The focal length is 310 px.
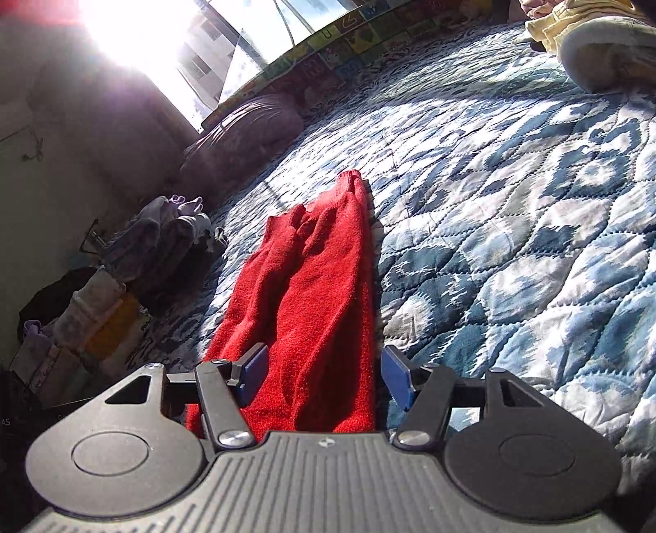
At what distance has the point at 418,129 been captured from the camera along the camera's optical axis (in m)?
0.426

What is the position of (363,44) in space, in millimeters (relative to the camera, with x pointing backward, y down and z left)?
(-1344, -1311, -220)

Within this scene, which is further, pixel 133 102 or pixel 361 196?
pixel 133 102

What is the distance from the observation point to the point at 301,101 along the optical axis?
1.605 meters

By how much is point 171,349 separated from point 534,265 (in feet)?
1.560

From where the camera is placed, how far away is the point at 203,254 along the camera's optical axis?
25.00 inches

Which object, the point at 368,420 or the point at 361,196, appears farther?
the point at 361,196

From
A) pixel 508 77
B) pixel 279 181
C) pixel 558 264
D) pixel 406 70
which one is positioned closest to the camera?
pixel 558 264

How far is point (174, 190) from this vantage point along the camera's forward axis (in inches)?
70.84

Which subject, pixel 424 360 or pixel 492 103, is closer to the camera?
pixel 424 360

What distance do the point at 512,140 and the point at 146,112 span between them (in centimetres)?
223.9

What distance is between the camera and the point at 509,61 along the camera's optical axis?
1.361ft

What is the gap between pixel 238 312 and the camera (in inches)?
12.84

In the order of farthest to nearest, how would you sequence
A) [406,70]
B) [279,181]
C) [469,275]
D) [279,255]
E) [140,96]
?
[140,96], [406,70], [279,181], [279,255], [469,275]

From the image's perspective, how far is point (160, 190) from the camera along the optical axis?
1.991 meters

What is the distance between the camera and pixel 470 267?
0.193 meters

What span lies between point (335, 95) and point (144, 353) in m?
1.571

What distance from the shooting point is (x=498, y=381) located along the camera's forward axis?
0.243 ft

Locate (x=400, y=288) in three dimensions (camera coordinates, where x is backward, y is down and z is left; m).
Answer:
(-0.226, 0.008, -0.057)

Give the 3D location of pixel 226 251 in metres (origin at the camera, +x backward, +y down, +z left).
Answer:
(-0.625, -0.056, 0.207)

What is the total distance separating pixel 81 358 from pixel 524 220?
776mm

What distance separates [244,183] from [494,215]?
1205mm

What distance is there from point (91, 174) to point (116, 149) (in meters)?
0.298
